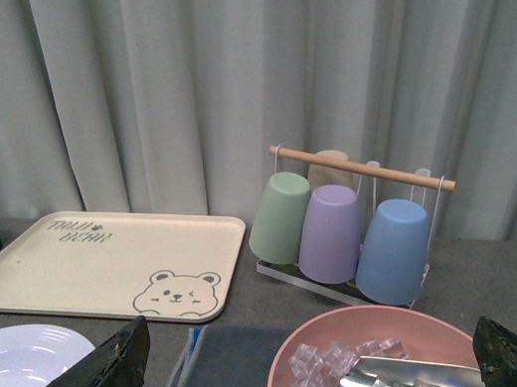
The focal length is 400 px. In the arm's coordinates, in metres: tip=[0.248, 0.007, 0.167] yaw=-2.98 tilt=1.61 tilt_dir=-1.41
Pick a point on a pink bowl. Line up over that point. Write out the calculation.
Pink bowl: pixel (295, 367)
Where the gripper would land: below the picture
Gap right in the picture ≈ 0.007 m
Gap up in the picture ≈ 0.179 m
Picture right, in the arm's axes = (cos(yaw), sin(yaw)) = (cos(-2.98), sin(-2.98)) = (-0.987, -0.161)
Picture up, in the arm's axes = (-sin(yaw), cos(yaw)) = (0.161, -0.987)
Move = gap right × picture right + gap up × picture up = 0.007 × (-0.987, -0.161) + 0.179 × (0.161, -0.987) = (0.022, -0.178) m
New position = tip + move = (0.248, 0.007) + (0.022, -0.178) = (0.270, -0.171) m
Distance to move = √(0.022² + (-0.178)²) = 0.179 m
Lined up before moving (within 0.02 m)? 0.179 ≥ 0.02, so no
